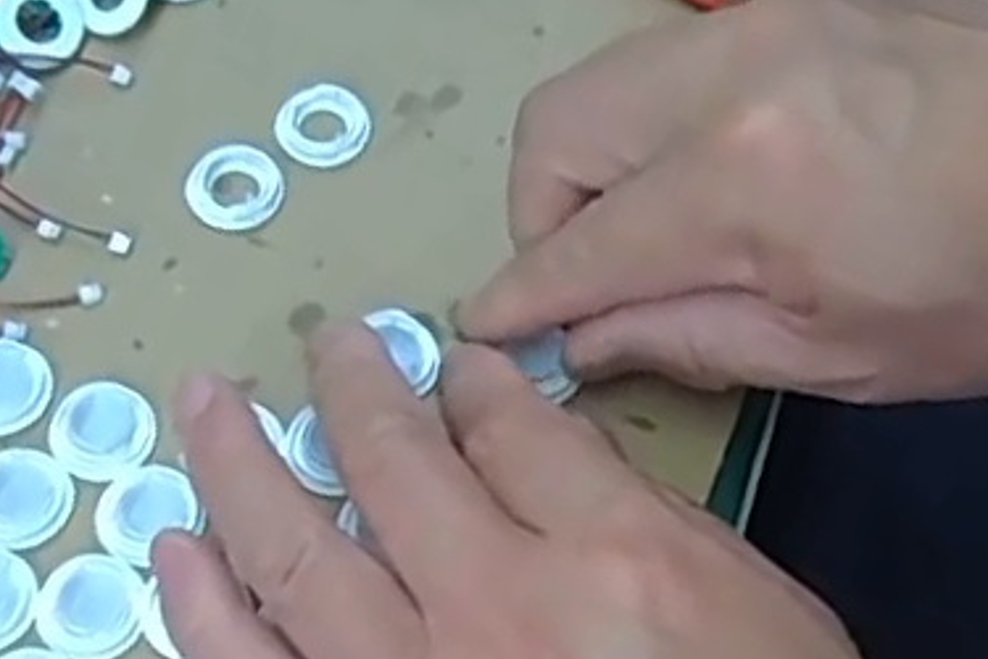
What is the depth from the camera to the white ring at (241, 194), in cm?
36.2
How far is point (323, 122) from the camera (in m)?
0.37
